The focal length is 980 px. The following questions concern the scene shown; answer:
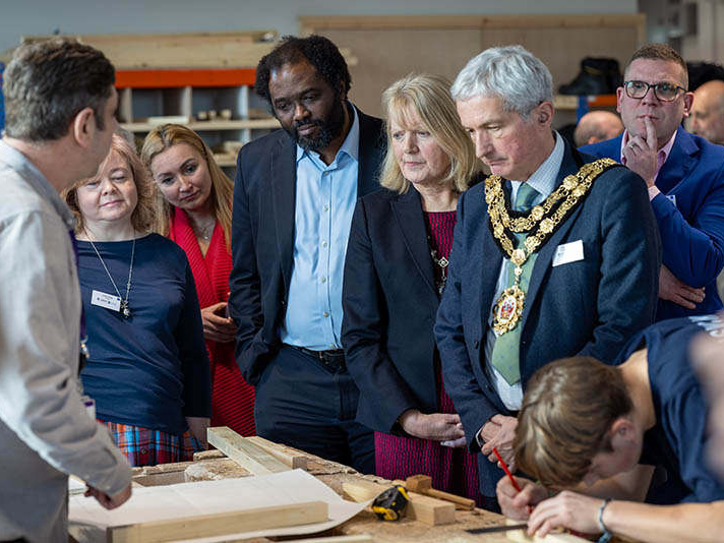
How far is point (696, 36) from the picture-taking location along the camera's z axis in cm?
951

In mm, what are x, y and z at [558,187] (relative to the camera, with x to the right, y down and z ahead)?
(481, -205, 2400)

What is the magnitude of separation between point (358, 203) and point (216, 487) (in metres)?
1.02

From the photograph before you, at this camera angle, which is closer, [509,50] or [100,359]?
[509,50]

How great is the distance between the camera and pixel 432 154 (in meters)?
2.80

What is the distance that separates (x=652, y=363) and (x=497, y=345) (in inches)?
21.3

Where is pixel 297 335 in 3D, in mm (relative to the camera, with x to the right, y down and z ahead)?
(-205, 202, 3103)

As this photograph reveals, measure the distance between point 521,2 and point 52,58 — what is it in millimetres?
7383

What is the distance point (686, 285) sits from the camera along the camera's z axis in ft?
8.73

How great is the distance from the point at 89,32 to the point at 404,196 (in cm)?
550

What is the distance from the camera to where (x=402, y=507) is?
2134 millimetres

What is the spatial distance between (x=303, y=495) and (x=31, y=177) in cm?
94

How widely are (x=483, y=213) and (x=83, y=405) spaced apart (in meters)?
1.19

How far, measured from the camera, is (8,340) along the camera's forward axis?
62.5 inches

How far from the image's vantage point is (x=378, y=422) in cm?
276

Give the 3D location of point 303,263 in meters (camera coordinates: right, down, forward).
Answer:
(-0.19, -0.02, 3.12)

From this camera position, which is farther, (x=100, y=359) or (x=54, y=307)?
(x=100, y=359)

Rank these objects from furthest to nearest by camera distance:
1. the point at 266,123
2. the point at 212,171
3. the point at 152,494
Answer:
the point at 266,123 > the point at 212,171 > the point at 152,494

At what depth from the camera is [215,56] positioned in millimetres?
6292

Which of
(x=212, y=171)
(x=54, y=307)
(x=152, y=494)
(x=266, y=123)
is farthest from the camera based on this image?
(x=266, y=123)

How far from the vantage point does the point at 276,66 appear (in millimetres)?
3182

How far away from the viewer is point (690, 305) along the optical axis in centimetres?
265

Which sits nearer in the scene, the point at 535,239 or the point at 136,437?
the point at 535,239
